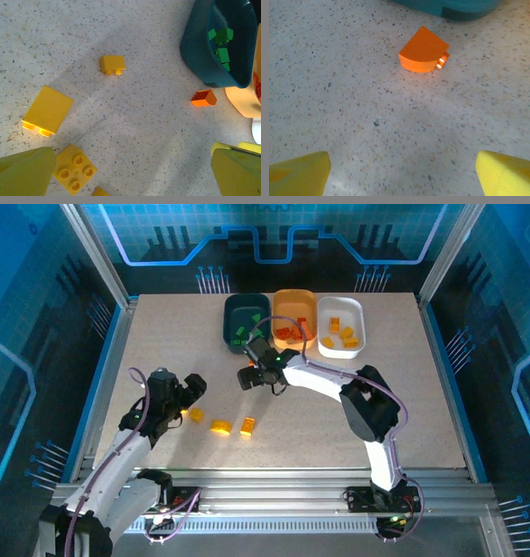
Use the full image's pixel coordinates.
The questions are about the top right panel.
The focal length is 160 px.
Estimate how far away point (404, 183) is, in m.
0.15
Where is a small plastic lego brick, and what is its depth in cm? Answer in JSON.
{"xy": [423, 55], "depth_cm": 12.9}
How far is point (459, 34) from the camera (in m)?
0.16
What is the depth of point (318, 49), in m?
0.17
